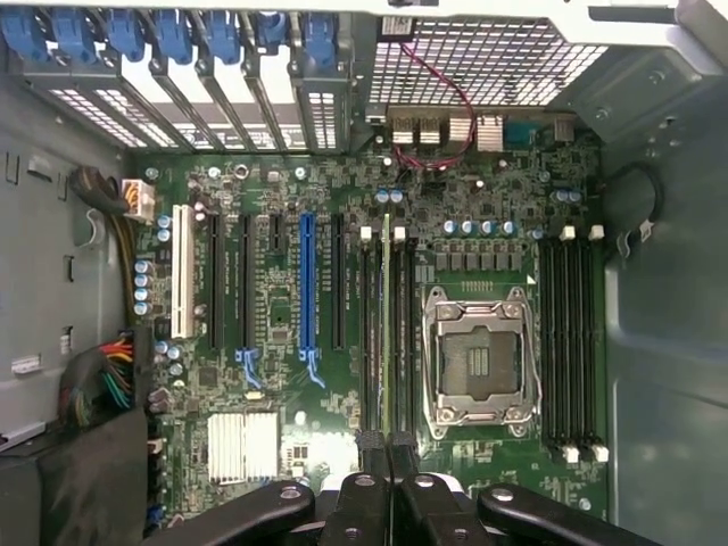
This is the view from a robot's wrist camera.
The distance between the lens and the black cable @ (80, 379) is 22.9 cm.
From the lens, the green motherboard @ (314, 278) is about 30.3 cm away.
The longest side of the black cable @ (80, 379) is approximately 3.7 cm.
